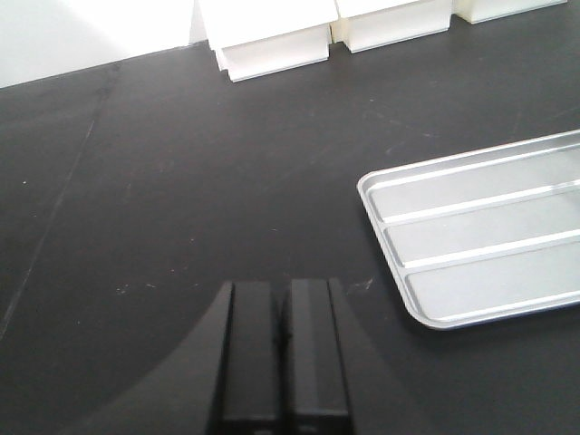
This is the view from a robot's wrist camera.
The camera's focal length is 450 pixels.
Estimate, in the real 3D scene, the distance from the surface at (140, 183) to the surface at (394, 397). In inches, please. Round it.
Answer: 15 inches.
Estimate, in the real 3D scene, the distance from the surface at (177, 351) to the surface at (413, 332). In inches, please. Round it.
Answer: 8 inches.
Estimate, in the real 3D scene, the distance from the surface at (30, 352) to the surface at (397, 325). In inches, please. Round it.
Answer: 9 inches.
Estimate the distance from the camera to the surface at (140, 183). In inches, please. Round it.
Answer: 17 inches.
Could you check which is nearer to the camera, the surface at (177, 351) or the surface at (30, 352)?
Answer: The surface at (177, 351).
